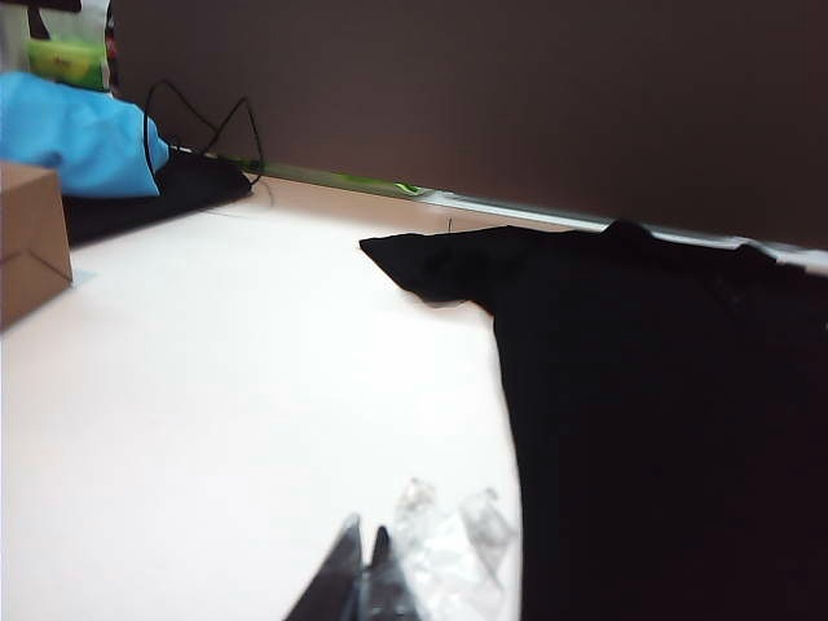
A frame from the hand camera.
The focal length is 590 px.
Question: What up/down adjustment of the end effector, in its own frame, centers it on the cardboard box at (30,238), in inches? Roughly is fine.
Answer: 3 in down

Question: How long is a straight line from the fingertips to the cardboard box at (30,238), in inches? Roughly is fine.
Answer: 16 in

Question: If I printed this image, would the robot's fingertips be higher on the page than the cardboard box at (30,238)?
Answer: no

